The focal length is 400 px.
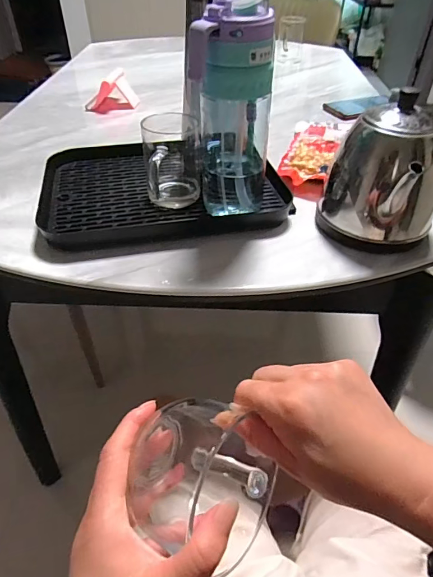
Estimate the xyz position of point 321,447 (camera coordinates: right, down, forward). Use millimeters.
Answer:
(61, 92, 234)

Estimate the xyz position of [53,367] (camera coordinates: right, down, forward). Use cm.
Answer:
(-51.2, 24.8, 126.7)

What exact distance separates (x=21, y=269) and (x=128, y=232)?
12.9 centimetres

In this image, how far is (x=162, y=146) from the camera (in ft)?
1.537

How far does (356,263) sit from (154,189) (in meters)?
0.248

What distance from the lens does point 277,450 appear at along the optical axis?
0.254 metres

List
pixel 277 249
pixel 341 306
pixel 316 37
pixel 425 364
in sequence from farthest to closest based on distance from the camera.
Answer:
pixel 425 364 > pixel 316 37 > pixel 341 306 > pixel 277 249

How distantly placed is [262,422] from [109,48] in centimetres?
128.0

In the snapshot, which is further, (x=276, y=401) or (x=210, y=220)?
(x=210, y=220)

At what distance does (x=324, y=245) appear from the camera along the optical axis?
492 mm

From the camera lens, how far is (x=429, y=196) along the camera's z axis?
1.501 feet

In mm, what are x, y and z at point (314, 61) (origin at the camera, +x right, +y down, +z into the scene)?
(269, -622, 1102)

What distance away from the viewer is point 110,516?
22.9cm

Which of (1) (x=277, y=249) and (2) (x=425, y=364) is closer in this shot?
(1) (x=277, y=249)

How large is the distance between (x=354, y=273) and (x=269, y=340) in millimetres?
1353

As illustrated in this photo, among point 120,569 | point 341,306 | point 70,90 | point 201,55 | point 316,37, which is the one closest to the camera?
point 120,569

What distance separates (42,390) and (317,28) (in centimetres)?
173.1

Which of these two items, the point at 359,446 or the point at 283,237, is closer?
the point at 359,446

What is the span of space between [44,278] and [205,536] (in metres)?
0.327

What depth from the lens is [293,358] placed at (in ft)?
5.890

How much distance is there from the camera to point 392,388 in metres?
0.716

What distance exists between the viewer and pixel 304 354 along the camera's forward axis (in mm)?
1799

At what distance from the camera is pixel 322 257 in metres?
0.478
